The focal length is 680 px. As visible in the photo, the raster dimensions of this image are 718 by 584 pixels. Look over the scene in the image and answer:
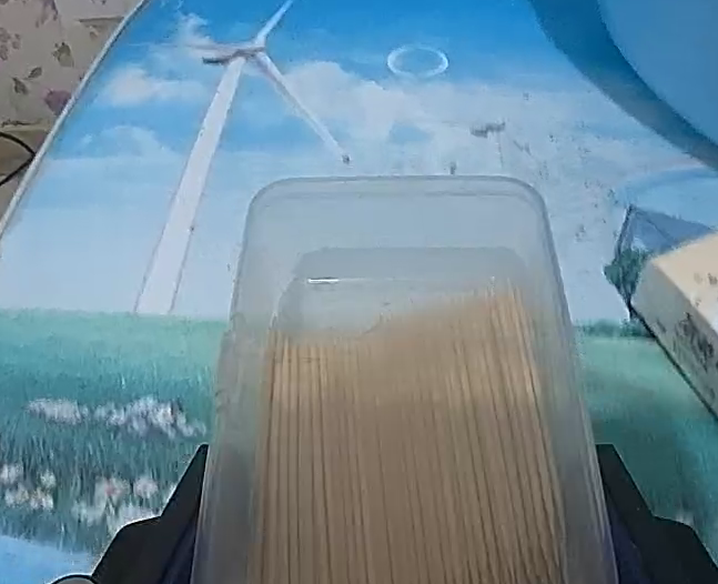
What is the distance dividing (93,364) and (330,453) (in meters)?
0.08

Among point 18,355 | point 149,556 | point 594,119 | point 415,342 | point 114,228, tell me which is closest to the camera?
point 149,556

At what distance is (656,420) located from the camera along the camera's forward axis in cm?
14.1

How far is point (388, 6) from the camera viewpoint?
0.26 metres

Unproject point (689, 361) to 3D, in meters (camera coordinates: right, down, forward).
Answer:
(0.075, 0.016, 0.142)

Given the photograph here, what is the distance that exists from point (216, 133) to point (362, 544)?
0.15 m

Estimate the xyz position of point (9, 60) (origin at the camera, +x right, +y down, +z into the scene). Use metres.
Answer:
(-0.500, -0.323, 0.839)

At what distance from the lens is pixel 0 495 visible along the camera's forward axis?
0.438 feet

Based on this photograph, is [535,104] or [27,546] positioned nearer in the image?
[27,546]

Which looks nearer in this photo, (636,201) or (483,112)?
(636,201)

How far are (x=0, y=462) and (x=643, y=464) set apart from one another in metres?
0.14

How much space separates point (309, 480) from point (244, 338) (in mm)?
28

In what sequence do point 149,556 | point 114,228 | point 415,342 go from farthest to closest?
1. point 114,228
2. point 415,342
3. point 149,556

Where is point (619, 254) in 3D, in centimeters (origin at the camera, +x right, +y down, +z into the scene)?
(6.9, -1.0, 17.2)

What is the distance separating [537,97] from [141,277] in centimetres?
13.8

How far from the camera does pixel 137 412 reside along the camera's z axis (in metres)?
0.15

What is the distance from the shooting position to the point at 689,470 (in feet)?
0.43

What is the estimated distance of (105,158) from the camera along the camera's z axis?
0.665ft

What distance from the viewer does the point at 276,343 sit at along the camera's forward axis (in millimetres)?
110

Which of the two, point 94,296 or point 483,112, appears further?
point 483,112

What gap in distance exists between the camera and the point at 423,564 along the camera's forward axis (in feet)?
0.29

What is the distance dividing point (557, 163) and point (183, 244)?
11.0cm

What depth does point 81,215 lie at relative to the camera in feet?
0.61
